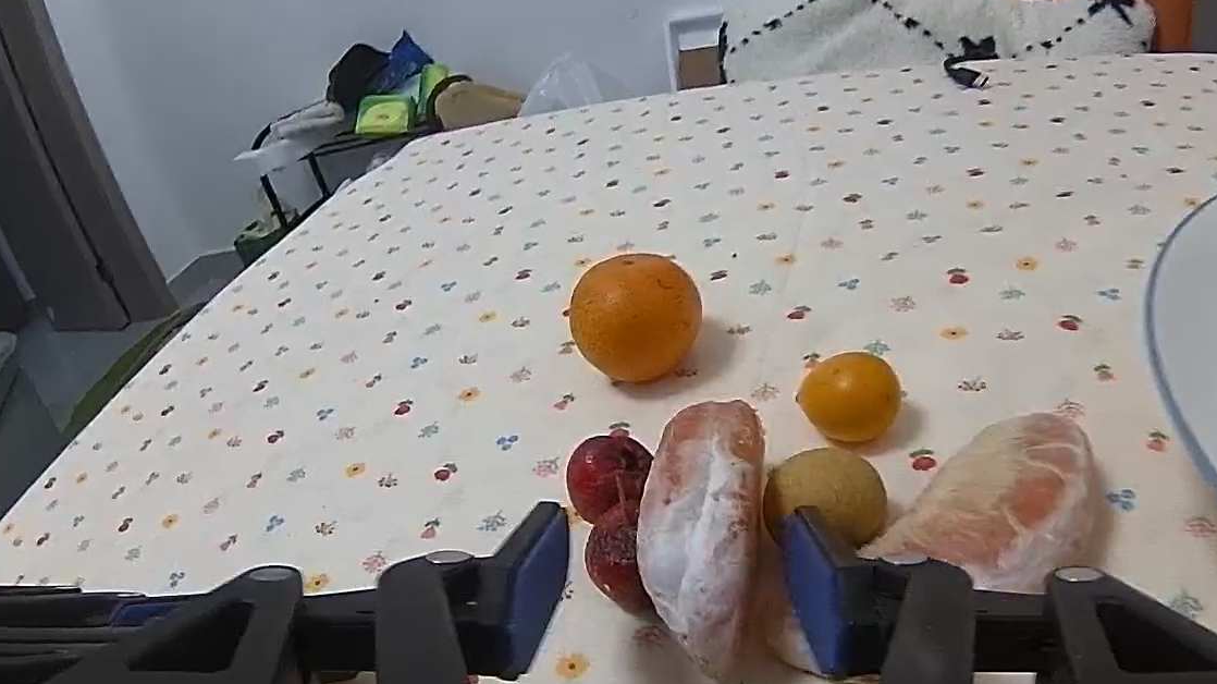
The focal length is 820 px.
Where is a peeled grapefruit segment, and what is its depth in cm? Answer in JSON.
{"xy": [707, 522], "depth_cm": 15.7}
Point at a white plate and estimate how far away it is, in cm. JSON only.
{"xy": [1196, 304], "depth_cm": 17.6}
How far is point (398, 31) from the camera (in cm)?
183.8
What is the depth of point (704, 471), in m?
0.167
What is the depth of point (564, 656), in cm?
17.5
